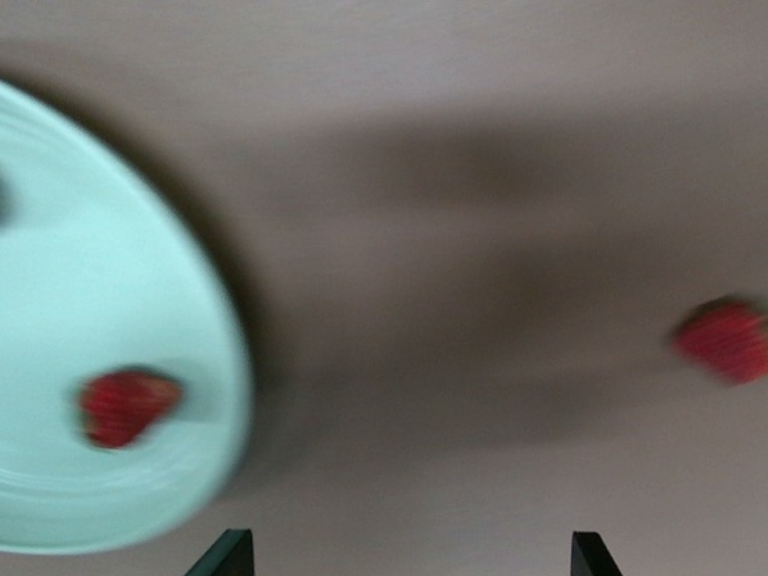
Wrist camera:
With pixel columns counted from the left edge, is the centre column minus the loose berry at pixel (731, 340)'s column negative or positive?
negative
If the hand sits mid-frame, which side of it, right or left, has less room to spare because of the loose berry at pixel (731, 340)?
right
